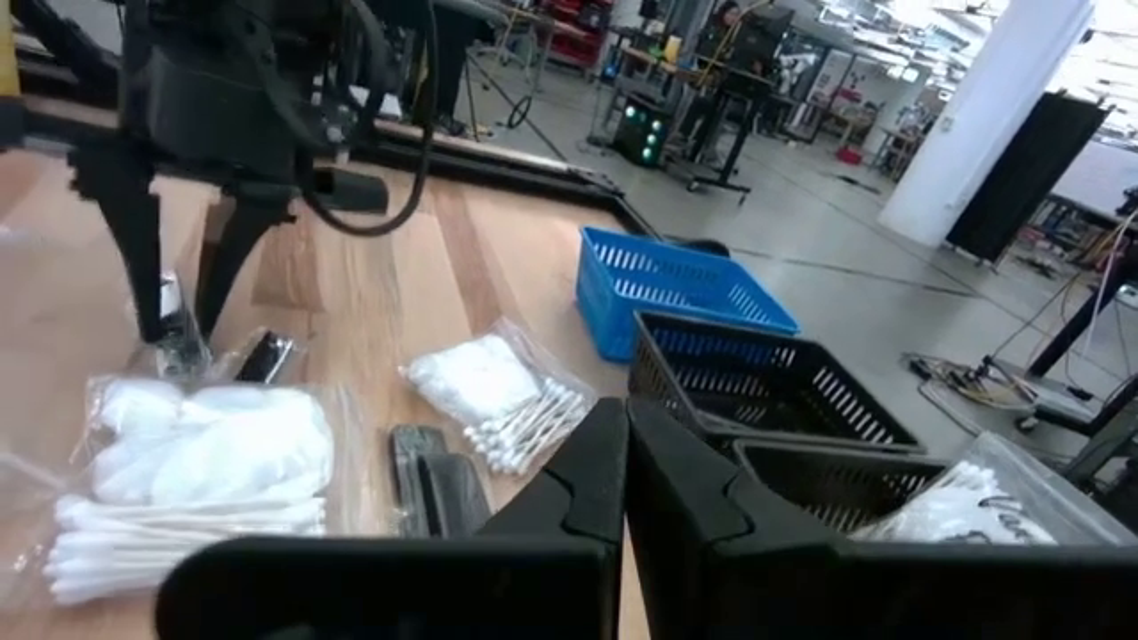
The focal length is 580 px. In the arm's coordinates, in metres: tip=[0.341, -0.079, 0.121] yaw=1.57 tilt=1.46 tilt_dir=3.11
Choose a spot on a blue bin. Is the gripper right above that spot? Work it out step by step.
Blue bin: pixel (642, 274)
Spot straight below the gripper: below the picture
Gap right in the picture ≈ 0.082 m
Gap up in the picture ≈ 0.362 m
Picture right, in the arm's axes = (cos(yaw), sin(yaw)) = (cos(1.57), sin(1.57)) = (0.001, 1.000)
Picture up, in the arm's axes = (-sin(yaw), cos(yaw)) = (-1.000, 0.001)
Move = gap right * picture right + gap up * picture up = 0.082 * (0.001, 1.000) + 0.362 * (-1.000, 0.001) = (-0.362, 0.082) m
Target = tip + move = (0.341, -0.079) + (-0.362, 0.082) = (-0.021, 0.003) m
Length of the move = sqrt((-0.362)^2 + 0.082^2) = 0.371 m
Lined up (within 0.02 m)? 0.371 >= 0.02, so no
